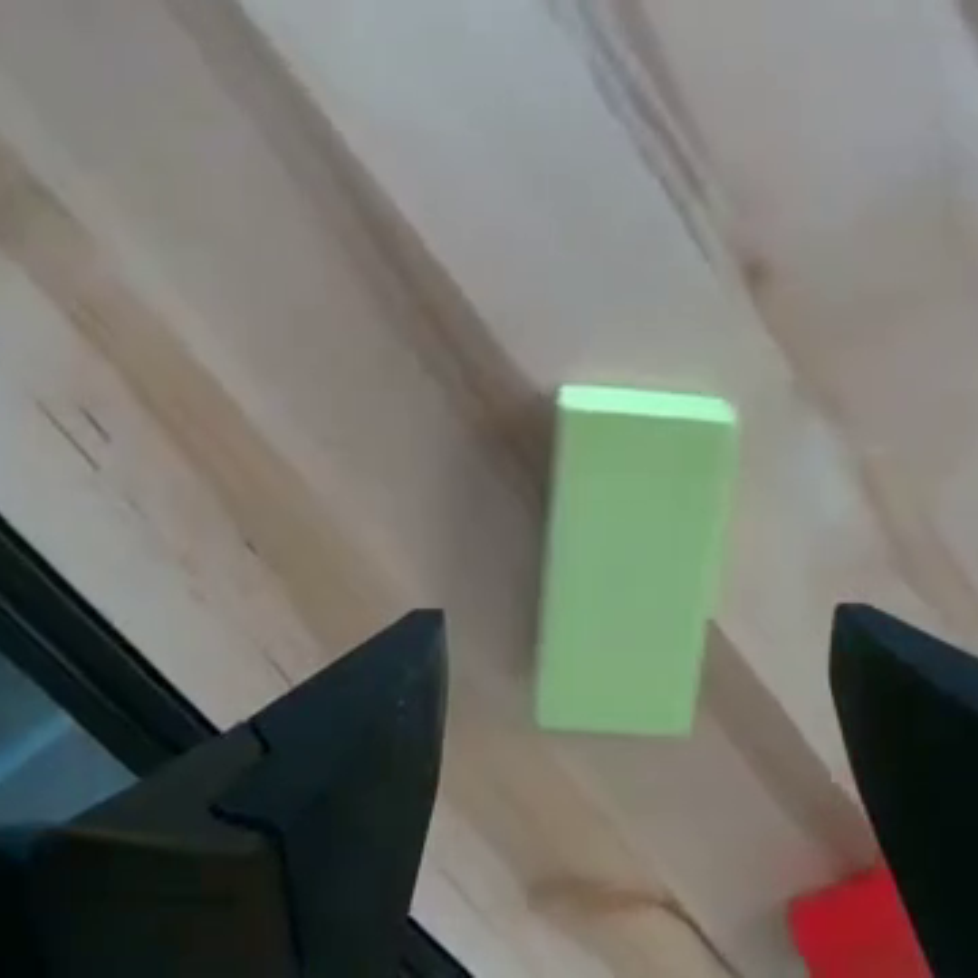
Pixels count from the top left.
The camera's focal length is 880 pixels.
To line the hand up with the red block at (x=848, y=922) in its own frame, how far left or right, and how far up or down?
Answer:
right by 50 mm / down by 97 mm
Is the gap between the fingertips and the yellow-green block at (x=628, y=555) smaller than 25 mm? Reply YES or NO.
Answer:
NO
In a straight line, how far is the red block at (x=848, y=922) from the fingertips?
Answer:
119 mm
